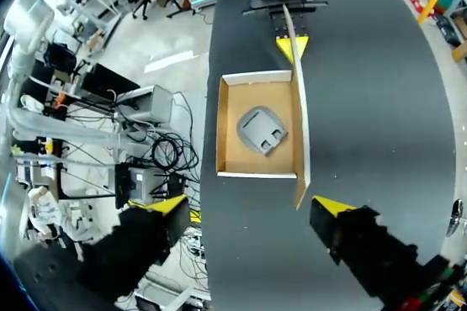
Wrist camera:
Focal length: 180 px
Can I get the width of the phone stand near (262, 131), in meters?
Approximately 0.088 meters.
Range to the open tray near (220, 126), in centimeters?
Approximately 34.4 centimeters.
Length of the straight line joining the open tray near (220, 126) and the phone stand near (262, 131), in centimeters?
Approximately 8.4 centimeters.
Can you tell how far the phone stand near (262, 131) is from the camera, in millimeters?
Approximately 332 millimeters.
